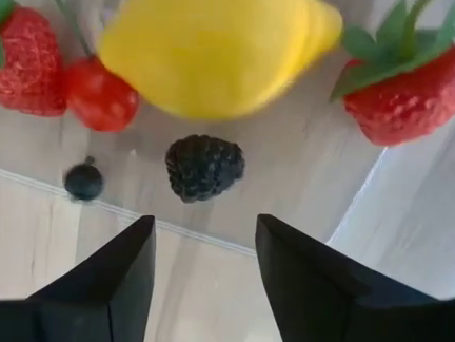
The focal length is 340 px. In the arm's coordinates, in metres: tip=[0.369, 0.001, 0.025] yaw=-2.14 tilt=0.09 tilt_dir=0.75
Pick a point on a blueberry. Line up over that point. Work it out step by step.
Blueberry: pixel (84, 181)
Going straight down, the gripper lands at: (211, 202)
Offset right in the picture ≈ -0.052 m
Offset up in the picture ≈ 0.003 m
Picture right, in the arm's axes = (cos(yaw), sin(yaw)) = (cos(-2.14), sin(-2.14)) = (-0.539, -0.842)
Picture up, in the arm's axes = (-sin(yaw), cos(yaw)) = (0.842, -0.539)
Move = offset right * picture right + offset up * picture up = -0.052 * (-0.539, -0.842) + 0.003 * (0.842, -0.539) = (0.031, 0.042) m
New position = tip + move = (0.369, 0.001) + (0.031, 0.042) = (0.400, 0.043) m
Length of the move = sqrt(0.031^2 + 0.042^2) = 0.052 m
Lined up to begin with (within 0.02 m)? 0.052 >= 0.02, so no
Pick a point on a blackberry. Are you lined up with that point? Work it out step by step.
Blackberry: pixel (203, 167)
Going straight down, the gripper lands at: (211, 202)
Offset right in the picture ≈ -0.003 m
Offset up in the picture ≈ 0.014 m
Picture right, in the arm's axes = (cos(yaw), sin(yaw)) = (cos(-2.14), sin(-2.14)) = (-0.539, -0.842)
Picture up, in the arm's axes = (-sin(yaw), cos(yaw)) = (0.842, -0.539)
Move = offset right * picture right + offset up * picture up = -0.003 * (-0.539, -0.842) + 0.014 * (0.842, -0.539) = (0.013, -0.005) m
New position = tip + move = (0.369, 0.001) + (0.013, -0.005) = (0.382, -0.004) m
Length of the move = sqrt(0.013^2 + (-0.005)^2) = 0.014 m
Lined up (within 0.02 m)? 0.014 < 0.02, so yes
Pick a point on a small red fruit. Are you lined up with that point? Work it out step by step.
Small red fruit: pixel (103, 94)
Going straight down, the gripper lands at: (211, 202)
Offset right in the picture ≈ -0.038 m
Offset up in the picture ≈ 0.040 m
Picture right, in the arm's axes = (cos(yaw), sin(yaw)) = (cos(-2.14), sin(-2.14)) = (-0.539, -0.842)
Picture up, in the arm's axes = (-sin(yaw), cos(yaw)) = (0.842, -0.539)
Move = offset right * picture right + offset up * picture up = -0.038 * (-0.539, -0.842) + 0.040 * (0.842, -0.539) = (0.054, 0.010) m
New position = tip + move = (0.369, 0.001) + (0.054, 0.010) = (0.423, 0.011) m
Length of the move = sqrt(0.054^2 + 0.010^2) = 0.055 m
Lined up (within 0.02 m)? 0.055 >= 0.02, so no
